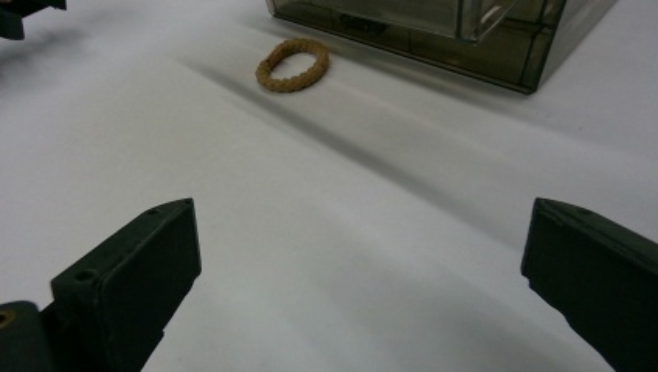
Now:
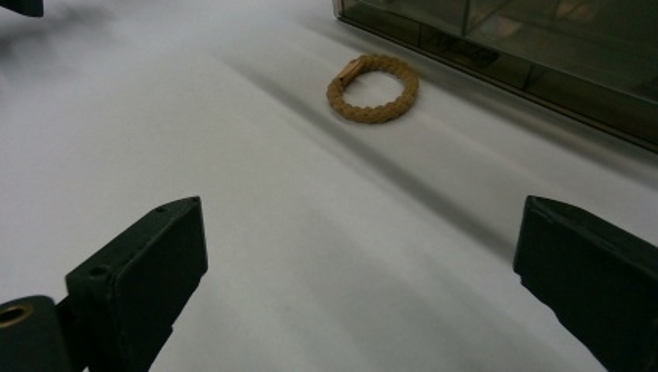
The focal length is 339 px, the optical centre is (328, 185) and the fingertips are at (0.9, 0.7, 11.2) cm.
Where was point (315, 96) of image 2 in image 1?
[248, 77]
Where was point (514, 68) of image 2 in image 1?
[399, 36]
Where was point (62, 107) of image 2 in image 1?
[44, 111]
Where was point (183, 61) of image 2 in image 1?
[145, 63]
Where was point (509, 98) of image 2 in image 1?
[399, 60]
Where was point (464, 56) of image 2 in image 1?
[364, 31]
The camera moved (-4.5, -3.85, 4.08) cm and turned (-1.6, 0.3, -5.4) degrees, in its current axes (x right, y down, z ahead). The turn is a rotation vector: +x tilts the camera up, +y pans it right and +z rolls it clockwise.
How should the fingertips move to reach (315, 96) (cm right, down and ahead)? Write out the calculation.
In image 1: (248, 77)
Lens distortion: small
Without the rotation = (248, 77) rotated by (1.6, -0.3, 5.4) degrees = (256, 59)
Parallax in x = 256 - 315 = -59 px
Pixels from centre = 256 - 328 = -72 px
Depth = (focal length · move right - pixels from centre · move ahead) / parallax = (339 · (-4.5) - (-72) · 4.08) / (-59) = (-1525.5 - (-293.76)) / (-59) = -1231.74 / (-59) = 20.9 cm
Right of the camera = (x - centre x) · depth / focal length = (315 - 328) · 20.9 / 339 = -0.8 cm
Down from the camera = (y - centre y) · depth / focal length = (96 - 185) · 20.9 / 339 = -5.5 cm
Offset = (right, down, depth) - fingertips = (-0.8, -5.5, 20.9) - (0.9, 0.7, 11.2) = (-1.7, -6.2, 9.7) cm
If I closed now, would that point be between the fingertips? no
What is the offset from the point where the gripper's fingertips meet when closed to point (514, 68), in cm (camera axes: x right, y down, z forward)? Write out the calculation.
In image 1: (399, 36)
Lens distortion: small
Without the rotation = (399, 36) rotated by (1.6, -0.3, 5.4) degrees = (412, 32)
Parallax in x = 412 - 514 = -102 px
Pixels from centre = 412 - 328 = 84 px
Depth = (focal length · move right - pixels from centre · move ahead) / parallax = (339 · (-4.5) - 84 · 4.08) / (-102) = (-1525.5 - 342.72) / (-102) = -1868.22 / (-102) = 18.3 cm
Right of the camera ≈ 10.2 cm
Down from the camera ≈ -6.4 cm
Offset = (right, down, depth) - fingertips = (10.2, -6.4, 18.3) - (0.9, 0.7, 11.2) = (9.3, -7.1, 7.1) cm
If I closed now, would that point be between the fingertips? no
